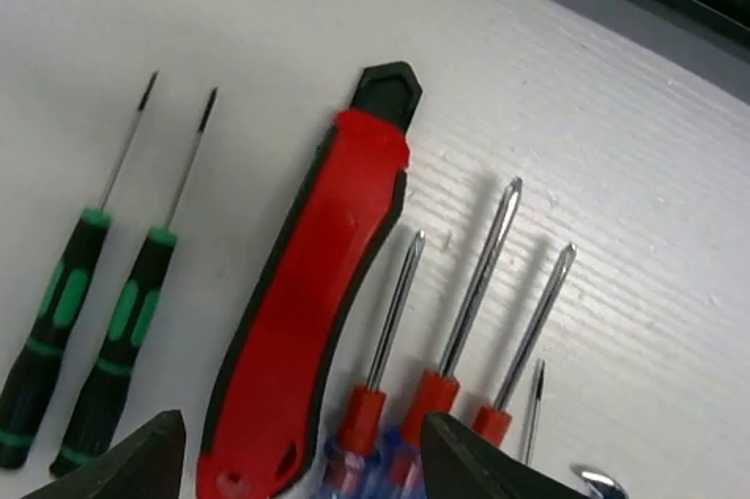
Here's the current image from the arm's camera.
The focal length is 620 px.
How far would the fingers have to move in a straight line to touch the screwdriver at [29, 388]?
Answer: 115 mm
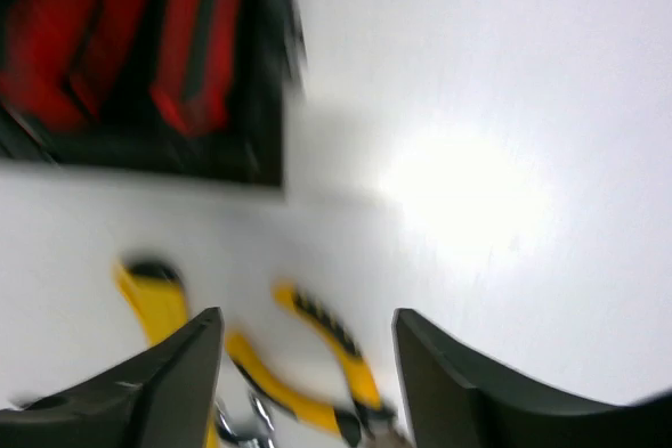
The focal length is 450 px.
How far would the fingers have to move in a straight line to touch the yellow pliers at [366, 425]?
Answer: 121 mm
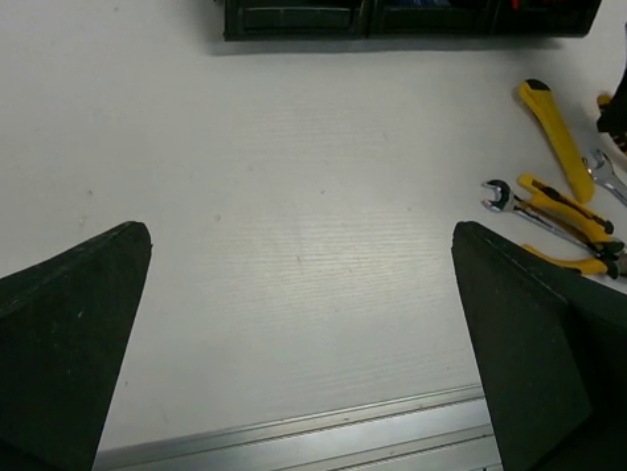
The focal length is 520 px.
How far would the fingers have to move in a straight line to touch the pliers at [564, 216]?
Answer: 381 mm
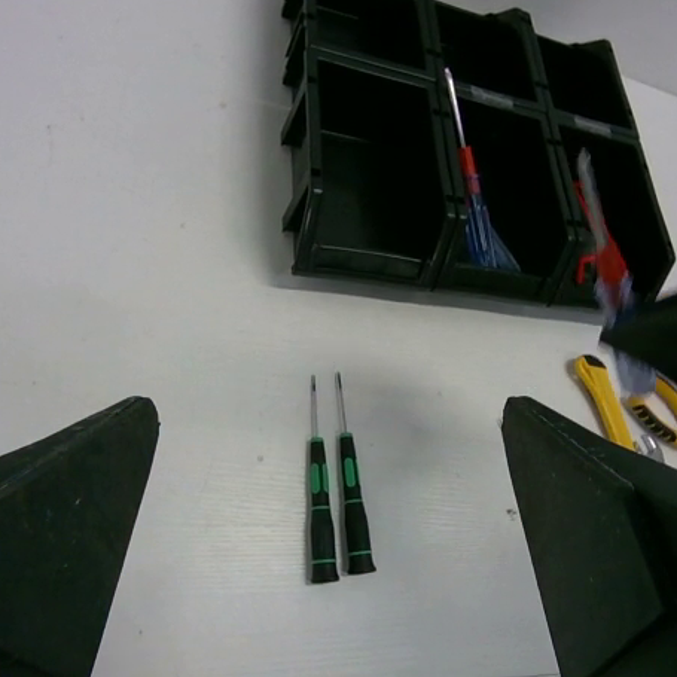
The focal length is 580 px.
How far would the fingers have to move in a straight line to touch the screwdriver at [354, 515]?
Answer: 270 mm
